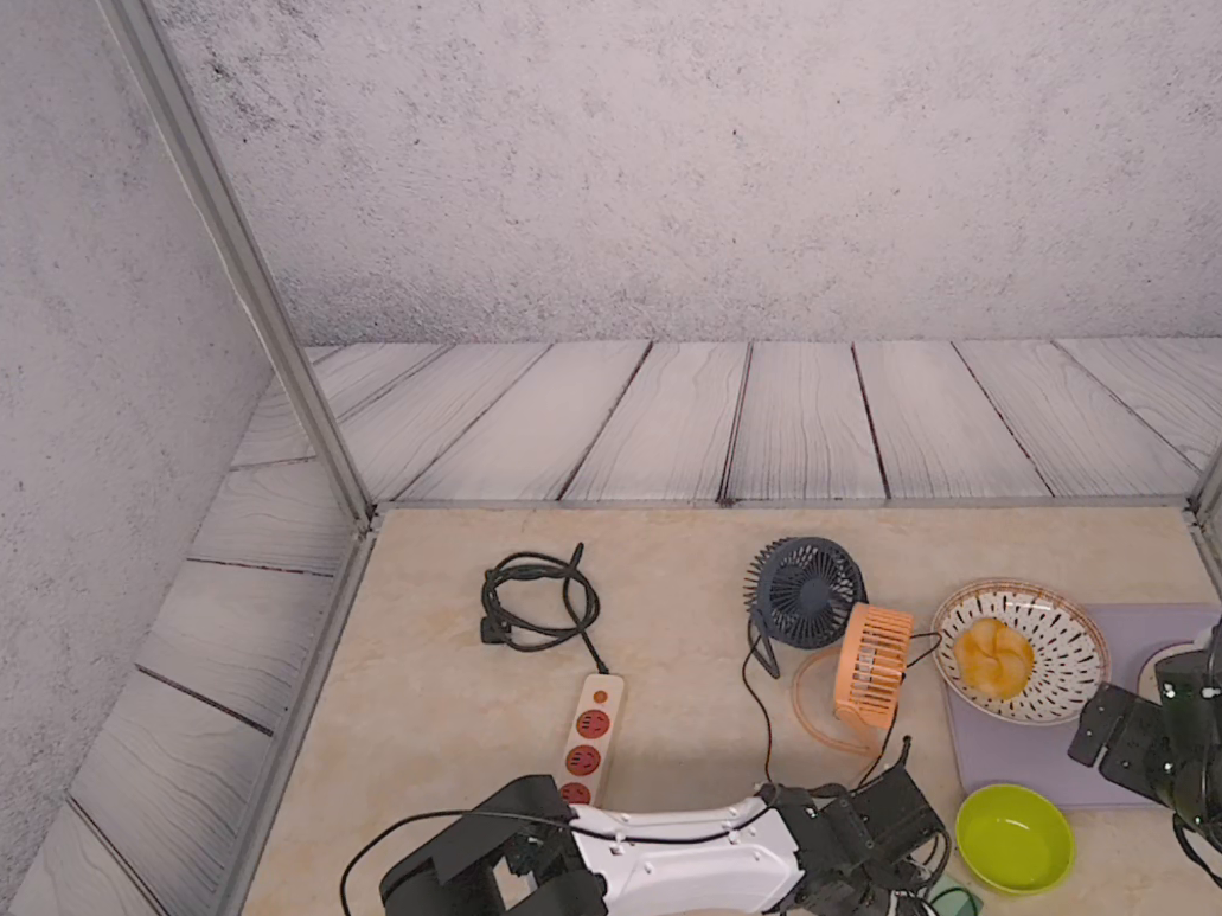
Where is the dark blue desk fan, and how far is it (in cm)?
(801, 591), 101.9 cm
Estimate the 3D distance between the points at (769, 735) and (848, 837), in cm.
32.9
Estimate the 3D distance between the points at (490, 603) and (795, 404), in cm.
45.4
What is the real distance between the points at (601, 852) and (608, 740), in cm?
47.6
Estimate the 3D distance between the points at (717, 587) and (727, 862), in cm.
60.3
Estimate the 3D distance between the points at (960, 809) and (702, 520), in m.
0.530
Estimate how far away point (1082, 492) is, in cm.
126.6
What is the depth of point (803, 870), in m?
0.597
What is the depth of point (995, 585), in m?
1.095
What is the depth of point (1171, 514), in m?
1.230
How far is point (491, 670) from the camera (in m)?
1.065
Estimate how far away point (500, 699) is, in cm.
104.6
